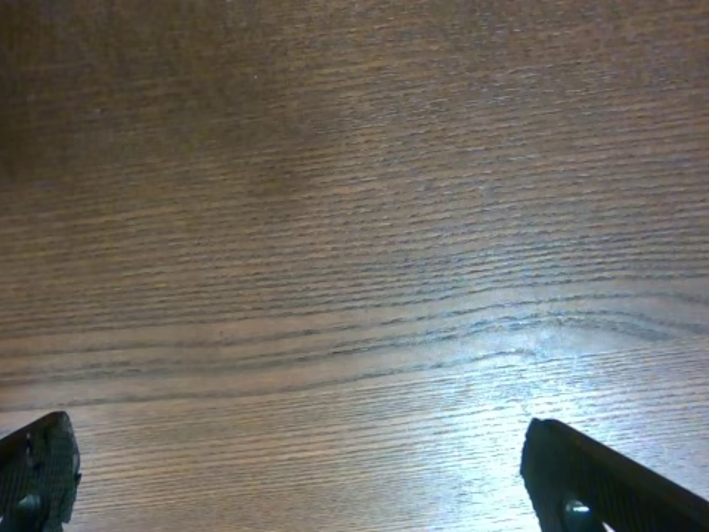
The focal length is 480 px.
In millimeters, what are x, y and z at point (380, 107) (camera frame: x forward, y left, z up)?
(151, -8, 50)

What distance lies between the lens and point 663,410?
0.191 meters

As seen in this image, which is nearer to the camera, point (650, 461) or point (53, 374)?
point (53, 374)

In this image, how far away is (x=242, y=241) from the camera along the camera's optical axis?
15.6cm

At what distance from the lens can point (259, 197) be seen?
0.153 meters

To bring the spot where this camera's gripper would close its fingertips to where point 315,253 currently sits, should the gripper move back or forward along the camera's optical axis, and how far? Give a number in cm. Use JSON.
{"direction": "forward", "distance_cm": 6.5}

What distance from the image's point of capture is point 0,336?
0.153 meters

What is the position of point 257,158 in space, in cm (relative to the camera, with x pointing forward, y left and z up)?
(15.0, 3.1, 3.4)

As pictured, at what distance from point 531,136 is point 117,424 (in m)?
0.174

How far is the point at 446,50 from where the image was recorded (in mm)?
151

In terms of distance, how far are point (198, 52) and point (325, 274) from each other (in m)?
0.080

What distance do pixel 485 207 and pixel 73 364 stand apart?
151mm

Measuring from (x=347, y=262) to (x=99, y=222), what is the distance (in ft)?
0.271

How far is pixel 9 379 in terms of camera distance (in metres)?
0.157

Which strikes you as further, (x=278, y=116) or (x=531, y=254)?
(x=531, y=254)

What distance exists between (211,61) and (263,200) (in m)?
0.045

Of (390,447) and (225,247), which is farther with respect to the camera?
(390,447)

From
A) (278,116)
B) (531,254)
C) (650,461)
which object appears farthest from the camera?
(650,461)

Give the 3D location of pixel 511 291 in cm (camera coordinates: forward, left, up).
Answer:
(17.2, -5.4, -0.9)

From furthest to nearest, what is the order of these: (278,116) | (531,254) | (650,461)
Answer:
1. (650,461)
2. (531,254)
3. (278,116)

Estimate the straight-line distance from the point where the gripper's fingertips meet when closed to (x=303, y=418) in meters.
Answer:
0.083

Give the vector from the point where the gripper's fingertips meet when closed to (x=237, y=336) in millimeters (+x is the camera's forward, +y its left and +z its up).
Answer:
(69, 31, 10)

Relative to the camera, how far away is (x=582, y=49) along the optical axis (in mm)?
155

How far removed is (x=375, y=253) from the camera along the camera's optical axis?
16.3cm

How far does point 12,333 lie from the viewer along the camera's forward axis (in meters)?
0.153

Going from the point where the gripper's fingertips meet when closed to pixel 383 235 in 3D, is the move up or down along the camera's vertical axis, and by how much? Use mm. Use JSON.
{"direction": "up", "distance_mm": 45}

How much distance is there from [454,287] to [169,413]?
0.363 feet
